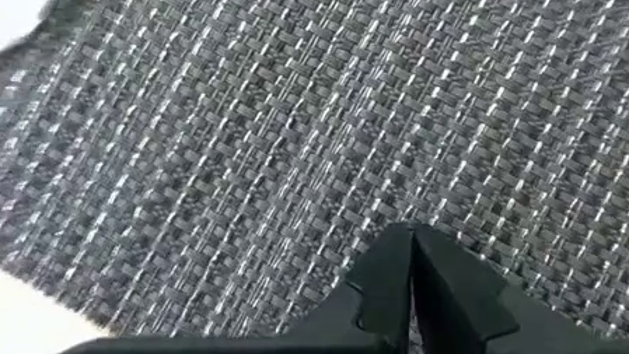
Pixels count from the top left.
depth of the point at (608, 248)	0.105 meters
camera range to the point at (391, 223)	0.108 meters
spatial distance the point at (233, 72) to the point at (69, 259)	0.062 meters
